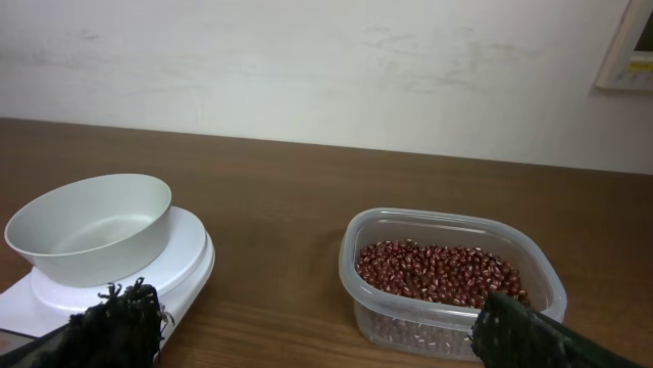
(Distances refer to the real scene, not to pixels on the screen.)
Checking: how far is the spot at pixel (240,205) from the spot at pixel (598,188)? Close to 55.5 centimeters.
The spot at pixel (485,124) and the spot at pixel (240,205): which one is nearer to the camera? The spot at pixel (240,205) is nearer the lens.
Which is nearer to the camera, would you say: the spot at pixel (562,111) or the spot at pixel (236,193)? The spot at pixel (236,193).
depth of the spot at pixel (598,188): Approximately 52.1 centimeters.
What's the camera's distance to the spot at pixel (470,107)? It's 56.3 centimeters away.
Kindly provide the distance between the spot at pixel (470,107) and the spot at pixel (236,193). Straight line: 41.2 centimeters.
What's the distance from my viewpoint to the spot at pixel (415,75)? 55.2 centimeters, roughly.
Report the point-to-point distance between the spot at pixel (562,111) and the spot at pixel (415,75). Estimated: 25.0 centimeters.
